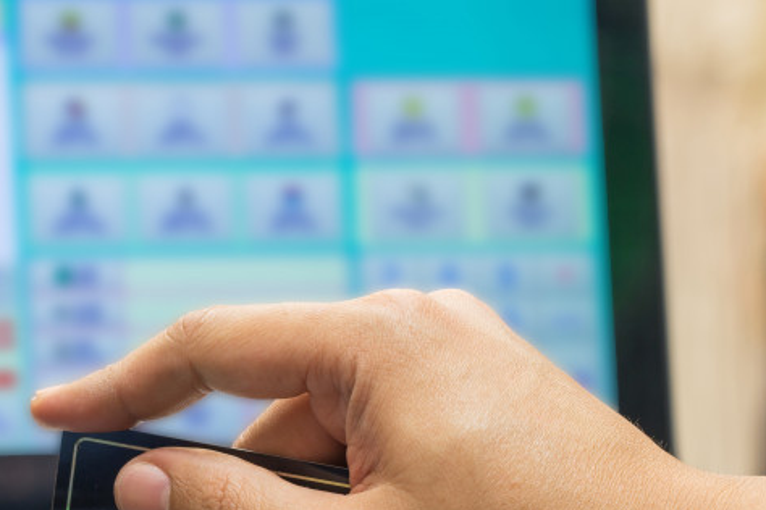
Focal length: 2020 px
### How far is the credit card from me, looking through this camera? A rough figure will do. Answer in a sentence.
Relative to the camera, the credit card sits at a depth of 17 in.

### Estimate the distance from the camera to the spot at (553, 413). A rough figure will do. Answer in a sentence.
The distance from the camera to the spot at (553, 413) is 16 in.

### what depth is the spot at (290, 334) at
A rough figure will do. Answer in a sentence.
Judging by eye, the spot at (290, 334) is 17 in from the camera.

### Check whether the distance from the camera to the spot at (466, 404) is below 30 in.
Yes

### How far is the spot at (151, 475) from me, looking through this camera? A rough figure will do. Answer in a sentence.
The image puts the spot at (151, 475) at a depth of 17 in.

### Say how far the spot at (553, 413) is from the credit card near (117, 452). A rough figure will do. Answer in a sentence.
The spot at (553, 413) and the credit card near (117, 452) sit about 4 in from each other.

